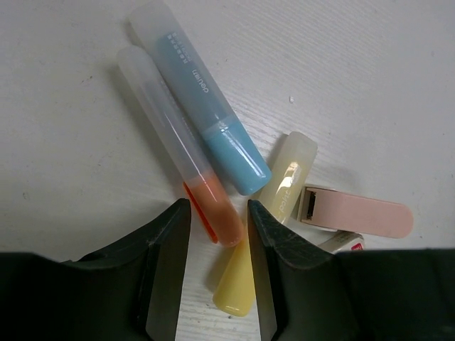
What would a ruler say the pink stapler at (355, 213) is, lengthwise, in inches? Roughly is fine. Probably 3in.
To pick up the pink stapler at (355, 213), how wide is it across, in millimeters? 21mm
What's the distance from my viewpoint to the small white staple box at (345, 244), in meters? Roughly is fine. Depth: 0.19m.
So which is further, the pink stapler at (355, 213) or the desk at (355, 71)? The desk is farther.
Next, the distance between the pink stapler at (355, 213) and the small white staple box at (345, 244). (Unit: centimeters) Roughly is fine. Around 3cm, point to point.
